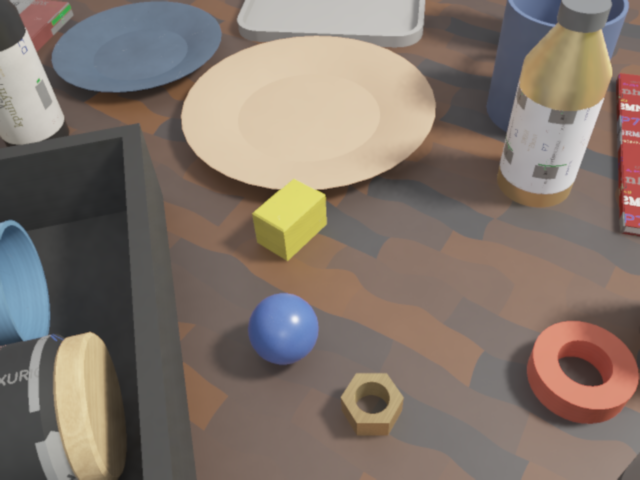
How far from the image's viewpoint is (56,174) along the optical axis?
45.7cm

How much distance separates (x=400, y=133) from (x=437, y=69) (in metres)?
0.124

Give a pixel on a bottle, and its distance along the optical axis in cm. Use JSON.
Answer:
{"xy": [556, 106], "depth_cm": 41.7}

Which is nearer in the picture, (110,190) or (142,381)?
(142,381)

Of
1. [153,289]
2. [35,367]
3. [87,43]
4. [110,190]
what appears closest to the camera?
[35,367]

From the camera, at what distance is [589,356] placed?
0.391 m

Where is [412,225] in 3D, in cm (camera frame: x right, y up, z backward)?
(7.2, 1.1, -47.9)

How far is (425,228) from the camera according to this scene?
47.6 centimetres

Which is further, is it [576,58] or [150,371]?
[576,58]

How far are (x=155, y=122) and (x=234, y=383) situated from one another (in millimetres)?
292

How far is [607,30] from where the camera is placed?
464 millimetres

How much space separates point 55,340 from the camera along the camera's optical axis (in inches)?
12.95

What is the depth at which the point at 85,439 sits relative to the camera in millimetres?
297

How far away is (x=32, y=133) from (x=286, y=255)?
262 millimetres

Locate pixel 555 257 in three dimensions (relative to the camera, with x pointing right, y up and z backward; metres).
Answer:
(0.172, -0.013, -0.452)

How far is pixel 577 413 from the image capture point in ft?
1.181

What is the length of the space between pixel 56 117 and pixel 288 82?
0.711 ft

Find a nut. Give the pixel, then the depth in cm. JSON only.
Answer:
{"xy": [378, 389], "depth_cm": 37.7}

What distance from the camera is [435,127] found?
21.96 inches
